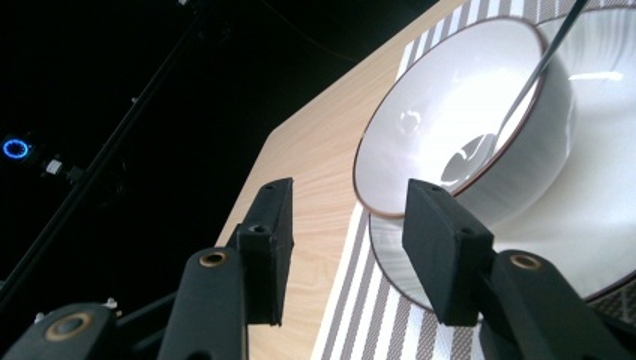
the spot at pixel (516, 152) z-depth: 0.12 metres
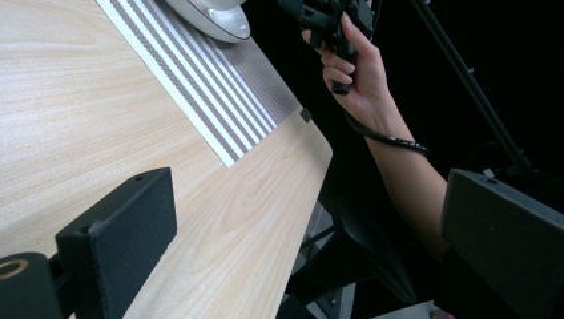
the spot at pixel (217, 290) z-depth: 0.18 metres
